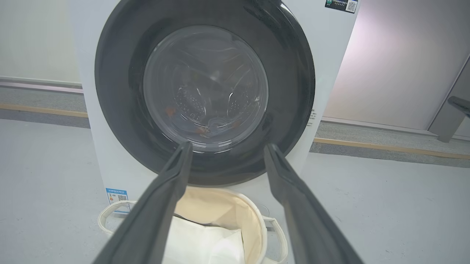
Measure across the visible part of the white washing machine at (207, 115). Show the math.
Physical size: about 59.1 cm
Endpoints: (88, 115), (321, 115)
Size in pixels = 321 - 88 = 233 px
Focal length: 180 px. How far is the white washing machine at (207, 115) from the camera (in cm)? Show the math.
Distance from the camera = focal length * physical size / size in pixels = 180 * 59.1 / 233 = 45.7 cm
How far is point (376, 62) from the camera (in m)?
1.320
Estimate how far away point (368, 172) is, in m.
1.070
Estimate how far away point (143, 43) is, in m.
0.369
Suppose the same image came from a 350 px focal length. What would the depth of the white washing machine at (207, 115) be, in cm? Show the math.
Distance from the camera = focal length * physical size / size in pixels = 350 * 59.1 / 233 = 88.8 cm
